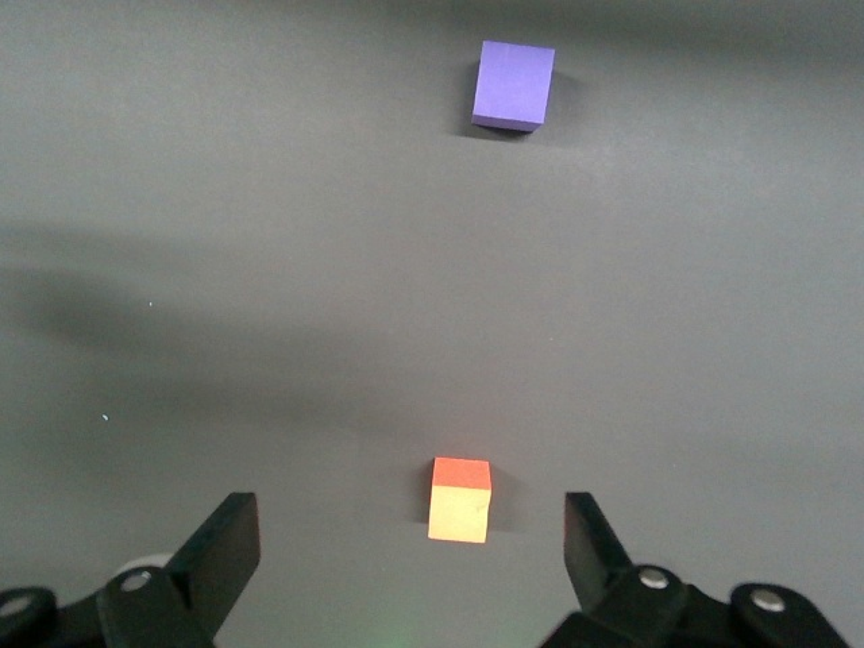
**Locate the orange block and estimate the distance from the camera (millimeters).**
x=459, y=500, 532 mm

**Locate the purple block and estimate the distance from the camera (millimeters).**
x=513, y=83, 440 mm

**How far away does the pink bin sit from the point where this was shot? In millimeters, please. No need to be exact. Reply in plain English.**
The camera can't see the pink bin from here.

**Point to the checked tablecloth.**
I don't see any checked tablecloth in this image.

